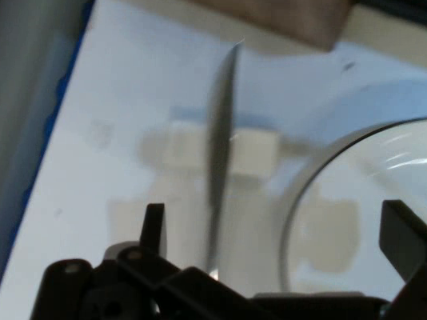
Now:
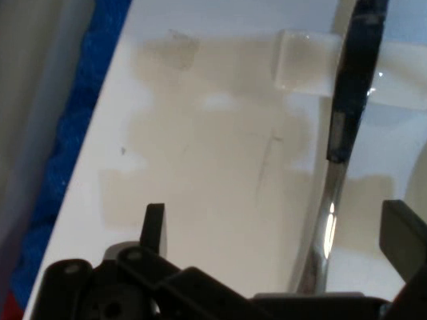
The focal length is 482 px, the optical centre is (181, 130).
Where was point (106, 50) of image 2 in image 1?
hidden
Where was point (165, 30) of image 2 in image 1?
[91, 118]
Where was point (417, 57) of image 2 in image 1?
[257, 140]
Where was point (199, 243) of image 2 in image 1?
hidden
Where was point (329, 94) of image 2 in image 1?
[202, 166]
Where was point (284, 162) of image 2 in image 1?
[176, 218]
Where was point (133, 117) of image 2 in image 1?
[65, 183]
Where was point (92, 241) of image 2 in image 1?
[29, 286]
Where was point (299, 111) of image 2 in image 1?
[186, 179]
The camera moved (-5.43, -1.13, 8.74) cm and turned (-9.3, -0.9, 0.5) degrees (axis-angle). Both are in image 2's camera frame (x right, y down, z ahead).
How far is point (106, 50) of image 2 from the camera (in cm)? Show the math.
Match in image 1: hidden, so can't triangulate
Estimated depth ≈ 49.6 cm
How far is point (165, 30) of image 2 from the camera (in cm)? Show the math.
Match in image 1: (91, 118)
Lens distortion: small
With the camera's turn undone = (91, 118) rotated by (9.3, 0.9, -0.5) degrees = (97, 40)
Disparity in x = 97 - 165 = -68 px
Pixels from centre = 97 - 181 = -84 px
Depth = (focal length · move right - pixels from centre · move ahead) / disparity = (482 · (-5.43) - (-84) · 8.74) / (-68) = (-2617.26 - (-734.16)) / (-68) = -1883.1 / (-68) = 27.7 cm
